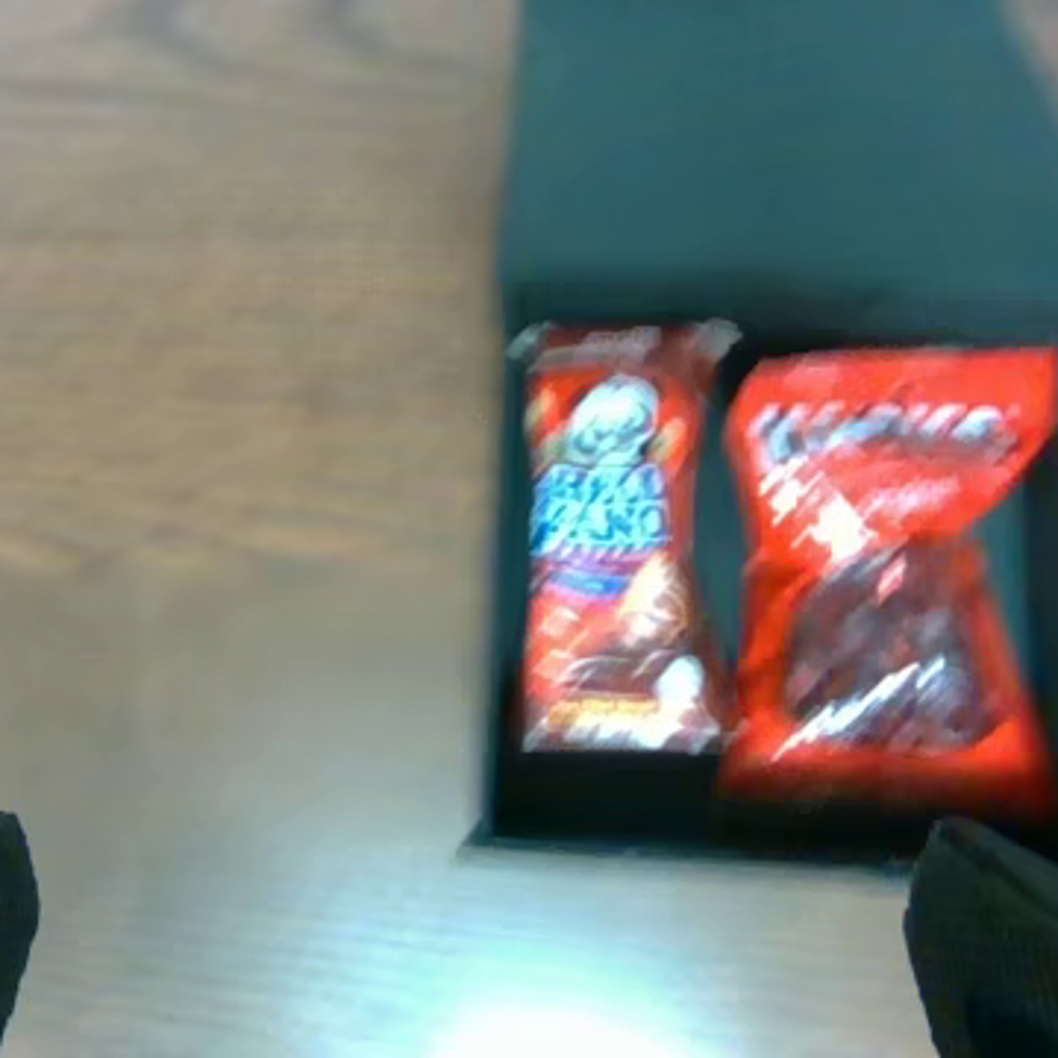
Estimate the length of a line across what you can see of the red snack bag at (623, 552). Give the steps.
Actual span ~ 13.9 cm
Edge pixels: (623, 330), (623, 747)
Apparent span = 747 - 330 = 417 px
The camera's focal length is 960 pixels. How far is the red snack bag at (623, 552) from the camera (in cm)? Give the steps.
Distance = focal length * actual span / apparent span = 960 * 13.9 / 417 = 32.0 cm
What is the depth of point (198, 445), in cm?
39.0
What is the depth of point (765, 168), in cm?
33.2
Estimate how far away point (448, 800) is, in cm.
35.8
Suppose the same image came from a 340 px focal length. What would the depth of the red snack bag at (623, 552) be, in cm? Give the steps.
Distance = focal length * actual span / apparent span = 340 * 13.9 / 417 = 11.3 cm
